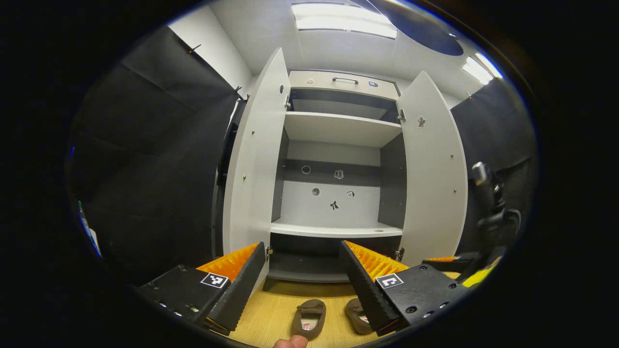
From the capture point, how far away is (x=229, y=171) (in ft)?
0.740

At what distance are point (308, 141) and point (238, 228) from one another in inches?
25.14

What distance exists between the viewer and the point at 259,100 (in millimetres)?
278

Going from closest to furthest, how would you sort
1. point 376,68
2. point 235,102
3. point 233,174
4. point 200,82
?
point 233,174, point 200,82, point 235,102, point 376,68

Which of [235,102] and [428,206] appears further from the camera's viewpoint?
[235,102]

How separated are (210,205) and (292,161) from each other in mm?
671

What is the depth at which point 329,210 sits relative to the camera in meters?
0.763

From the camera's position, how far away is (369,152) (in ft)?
2.591

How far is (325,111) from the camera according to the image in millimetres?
725

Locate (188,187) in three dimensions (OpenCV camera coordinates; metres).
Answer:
(-0.693, 0.076, 0.700)

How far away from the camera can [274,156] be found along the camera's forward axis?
469mm

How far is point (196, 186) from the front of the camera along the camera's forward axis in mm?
758

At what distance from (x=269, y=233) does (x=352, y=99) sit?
69.3cm

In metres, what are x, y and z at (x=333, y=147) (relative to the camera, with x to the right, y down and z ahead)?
(0.134, -0.173, 0.786)

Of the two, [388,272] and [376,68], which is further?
[376,68]

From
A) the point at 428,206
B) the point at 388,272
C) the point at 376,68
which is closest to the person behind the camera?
the point at 388,272

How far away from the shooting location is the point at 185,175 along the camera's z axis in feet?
2.229

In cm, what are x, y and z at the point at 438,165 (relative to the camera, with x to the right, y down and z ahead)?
(34.2, -3.2, 29.7)

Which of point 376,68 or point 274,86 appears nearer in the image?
point 274,86

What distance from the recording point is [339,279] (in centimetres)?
39.3

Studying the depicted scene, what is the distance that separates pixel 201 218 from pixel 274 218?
1.899 ft

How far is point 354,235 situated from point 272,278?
30.6 centimetres

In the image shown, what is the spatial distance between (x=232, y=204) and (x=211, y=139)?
907 millimetres
